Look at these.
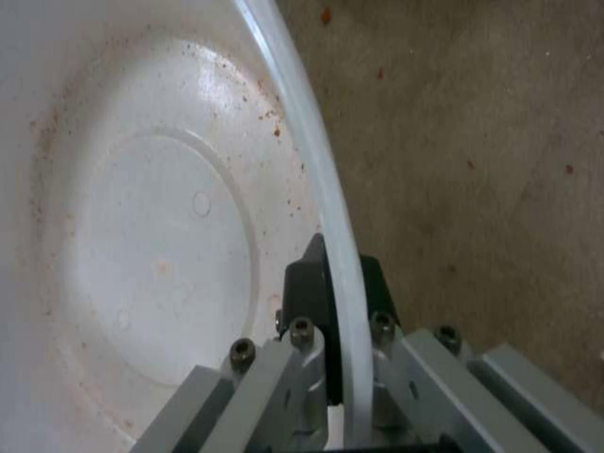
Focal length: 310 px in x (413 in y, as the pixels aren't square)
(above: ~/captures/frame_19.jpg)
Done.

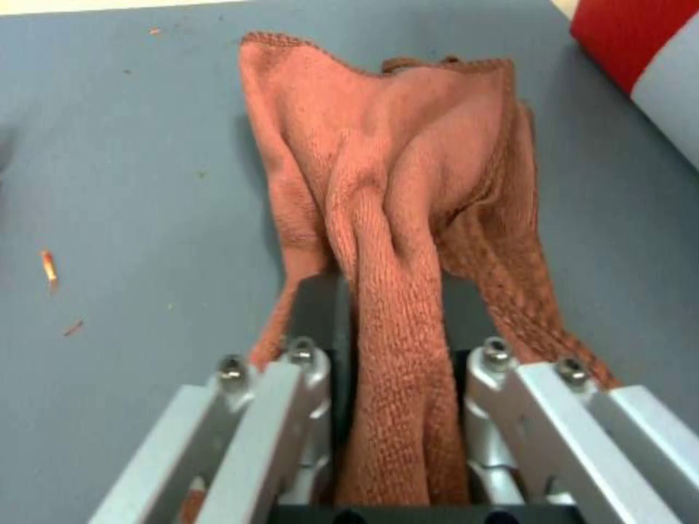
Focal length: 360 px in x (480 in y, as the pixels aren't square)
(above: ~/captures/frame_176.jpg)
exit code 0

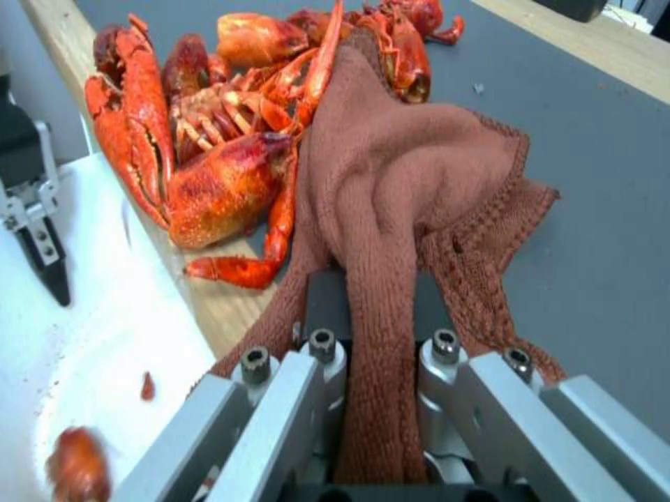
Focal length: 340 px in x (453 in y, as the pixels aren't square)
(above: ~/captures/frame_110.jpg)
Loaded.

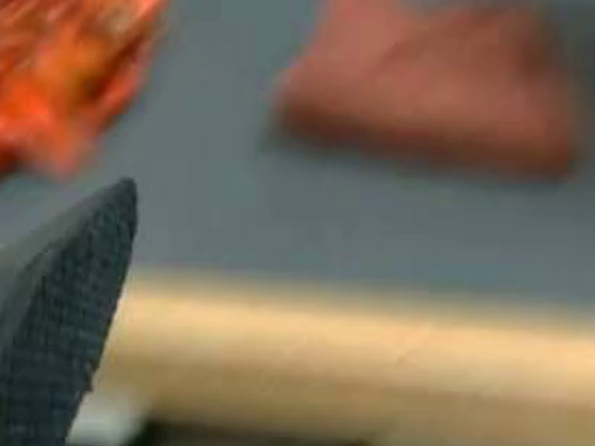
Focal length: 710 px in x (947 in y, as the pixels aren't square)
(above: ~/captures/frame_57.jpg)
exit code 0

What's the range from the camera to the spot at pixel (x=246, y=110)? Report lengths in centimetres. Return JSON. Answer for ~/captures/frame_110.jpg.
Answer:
{"estimate_cm": 17.6}
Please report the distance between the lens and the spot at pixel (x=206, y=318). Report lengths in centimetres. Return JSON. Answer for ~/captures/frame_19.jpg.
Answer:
{"estimate_cm": 18.2}
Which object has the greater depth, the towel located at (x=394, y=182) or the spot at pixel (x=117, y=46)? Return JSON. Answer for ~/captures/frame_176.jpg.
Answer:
{"estimate": "spot at pixel (x=117, y=46)"}
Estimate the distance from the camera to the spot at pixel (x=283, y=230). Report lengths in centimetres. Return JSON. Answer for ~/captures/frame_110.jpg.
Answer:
{"estimate_cm": 15.6}
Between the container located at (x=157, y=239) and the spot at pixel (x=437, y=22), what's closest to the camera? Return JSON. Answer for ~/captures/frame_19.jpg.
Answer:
{"estimate": "container located at (x=157, y=239)"}
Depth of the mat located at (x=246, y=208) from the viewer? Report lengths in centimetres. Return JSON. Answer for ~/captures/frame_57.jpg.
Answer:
{"estimate_cm": 31.1}
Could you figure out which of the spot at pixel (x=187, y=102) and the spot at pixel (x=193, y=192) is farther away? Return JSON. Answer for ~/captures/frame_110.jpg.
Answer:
{"estimate": "spot at pixel (x=187, y=102)"}
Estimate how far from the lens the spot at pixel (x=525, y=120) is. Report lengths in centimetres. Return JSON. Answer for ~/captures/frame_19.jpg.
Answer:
{"estimate_cm": 57.0}
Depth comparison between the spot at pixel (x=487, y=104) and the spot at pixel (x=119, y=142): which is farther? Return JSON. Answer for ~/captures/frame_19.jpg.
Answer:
{"estimate": "spot at pixel (x=487, y=104)"}
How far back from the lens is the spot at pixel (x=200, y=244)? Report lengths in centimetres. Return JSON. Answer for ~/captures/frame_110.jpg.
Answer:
{"estimate_cm": 15.7}
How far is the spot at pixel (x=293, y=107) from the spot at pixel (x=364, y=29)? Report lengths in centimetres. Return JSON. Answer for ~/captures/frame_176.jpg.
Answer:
{"estimate_cm": 11.6}
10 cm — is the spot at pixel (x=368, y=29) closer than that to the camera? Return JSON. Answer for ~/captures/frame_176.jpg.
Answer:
{"estimate": false}
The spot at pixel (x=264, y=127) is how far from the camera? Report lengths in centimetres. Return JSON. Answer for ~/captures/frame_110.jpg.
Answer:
{"estimate_cm": 17.1}
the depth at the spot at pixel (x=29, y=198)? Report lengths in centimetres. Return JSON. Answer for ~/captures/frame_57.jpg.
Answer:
{"estimate_cm": 31.8}
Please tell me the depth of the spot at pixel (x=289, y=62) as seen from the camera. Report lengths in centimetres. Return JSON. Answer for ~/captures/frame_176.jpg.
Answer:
{"estimate_cm": 16.5}
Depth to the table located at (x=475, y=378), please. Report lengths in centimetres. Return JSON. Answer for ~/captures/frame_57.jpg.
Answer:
{"estimate_cm": 23.6}
